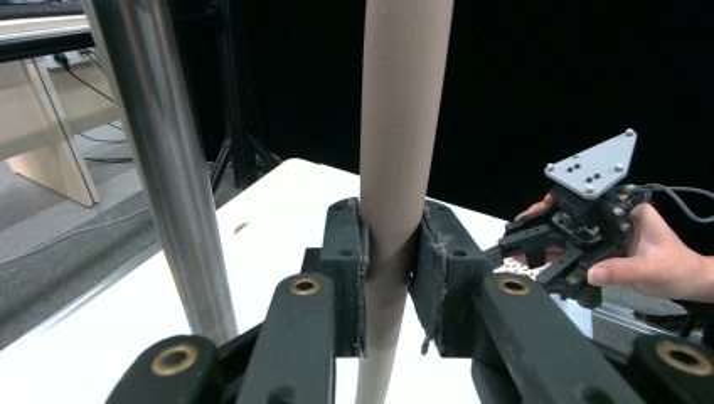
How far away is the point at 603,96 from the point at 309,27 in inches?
37.34

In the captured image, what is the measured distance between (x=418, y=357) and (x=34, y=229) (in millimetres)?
1616

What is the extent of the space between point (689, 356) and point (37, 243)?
1.756 m

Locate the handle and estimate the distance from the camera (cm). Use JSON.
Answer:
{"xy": [396, 127], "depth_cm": 7.8}

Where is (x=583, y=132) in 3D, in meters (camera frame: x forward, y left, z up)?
(1.095, -0.692, 0.208)

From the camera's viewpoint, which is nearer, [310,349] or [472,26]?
[310,349]

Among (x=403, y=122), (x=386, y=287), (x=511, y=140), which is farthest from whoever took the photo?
(x=511, y=140)

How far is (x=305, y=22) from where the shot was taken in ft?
4.122

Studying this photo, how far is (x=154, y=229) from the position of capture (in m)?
1.435

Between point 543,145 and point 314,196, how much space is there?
0.854 m

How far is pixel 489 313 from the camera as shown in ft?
0.216

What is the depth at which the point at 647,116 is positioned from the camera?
1.017m

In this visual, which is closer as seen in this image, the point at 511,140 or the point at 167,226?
the point at 167,226

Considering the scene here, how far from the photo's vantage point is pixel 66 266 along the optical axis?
125.1 centimetres

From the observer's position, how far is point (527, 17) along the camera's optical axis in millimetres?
1012

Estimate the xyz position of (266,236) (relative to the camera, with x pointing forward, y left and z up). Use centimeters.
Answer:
(56.1, 13.4, -5.5)

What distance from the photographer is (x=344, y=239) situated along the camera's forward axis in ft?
0.274

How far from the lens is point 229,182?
169.7 centimetres
